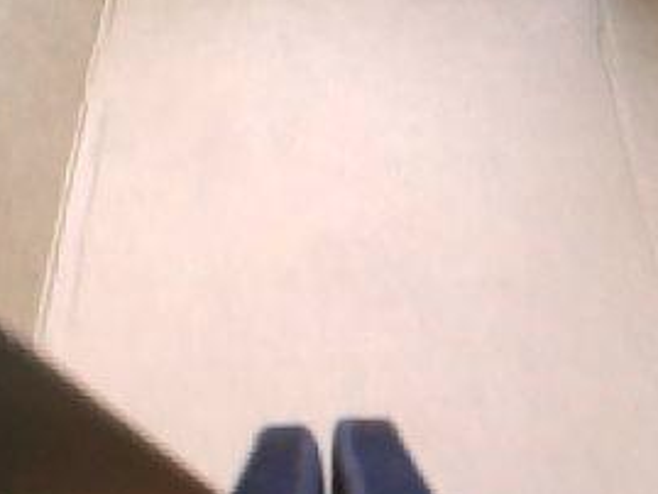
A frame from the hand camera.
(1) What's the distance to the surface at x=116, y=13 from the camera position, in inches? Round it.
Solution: 16
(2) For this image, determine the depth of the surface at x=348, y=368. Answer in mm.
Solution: 324
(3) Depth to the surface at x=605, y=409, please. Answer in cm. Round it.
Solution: 32
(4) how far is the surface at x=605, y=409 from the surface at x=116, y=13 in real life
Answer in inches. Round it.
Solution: 8
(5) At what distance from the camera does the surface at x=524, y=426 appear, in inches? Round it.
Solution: 12
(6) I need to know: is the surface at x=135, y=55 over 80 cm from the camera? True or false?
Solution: false
